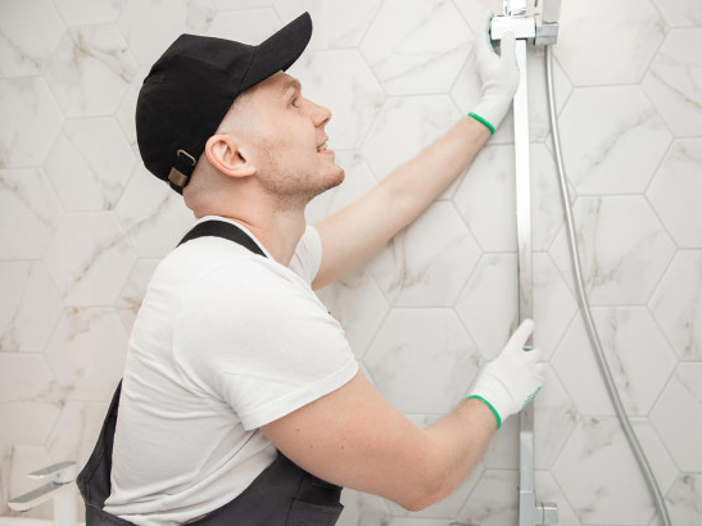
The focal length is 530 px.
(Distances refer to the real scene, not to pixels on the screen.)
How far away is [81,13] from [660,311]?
1.47m

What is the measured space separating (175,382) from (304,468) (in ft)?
0.73

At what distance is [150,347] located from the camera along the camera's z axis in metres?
0.78

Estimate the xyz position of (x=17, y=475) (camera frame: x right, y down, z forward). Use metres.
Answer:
(-0.83, 0.53, 1.36)

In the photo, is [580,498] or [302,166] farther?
[580,498]

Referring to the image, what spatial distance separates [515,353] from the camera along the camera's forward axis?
3.26 feet

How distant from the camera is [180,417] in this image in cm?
78

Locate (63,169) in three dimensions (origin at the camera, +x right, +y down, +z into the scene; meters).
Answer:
(-0.70, -0.23, 1.31)

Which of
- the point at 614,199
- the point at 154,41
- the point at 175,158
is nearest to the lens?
the point at 175,158

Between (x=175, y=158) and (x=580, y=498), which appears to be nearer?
(x=175, y=158)

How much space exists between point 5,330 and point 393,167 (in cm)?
105

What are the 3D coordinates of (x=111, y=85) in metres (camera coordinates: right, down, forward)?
(-0.57, -0.42, 1.28)

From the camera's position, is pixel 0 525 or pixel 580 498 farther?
pixel 0 525

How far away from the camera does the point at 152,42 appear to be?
1.26 m

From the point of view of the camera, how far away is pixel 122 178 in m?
1.29

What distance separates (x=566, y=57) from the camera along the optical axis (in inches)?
42.5

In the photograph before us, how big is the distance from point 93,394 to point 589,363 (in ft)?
3.75

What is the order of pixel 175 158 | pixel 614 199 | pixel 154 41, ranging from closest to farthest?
pixel 175 158, pixel 614 199, pixel 154 41

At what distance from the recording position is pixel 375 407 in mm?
752

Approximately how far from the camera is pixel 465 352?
3.69 ft

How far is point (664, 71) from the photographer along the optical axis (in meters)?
1.04

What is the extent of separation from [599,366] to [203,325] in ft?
2.58

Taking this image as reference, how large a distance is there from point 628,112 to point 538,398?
611 mm
